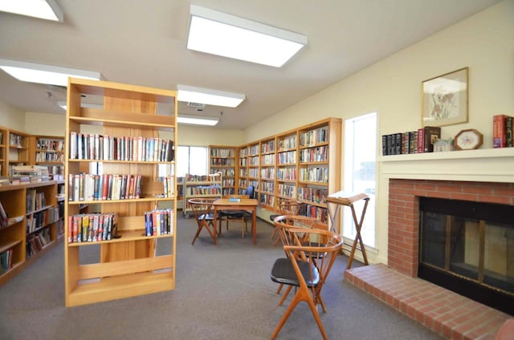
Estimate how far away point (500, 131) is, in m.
1.90
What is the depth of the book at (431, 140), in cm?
239.8
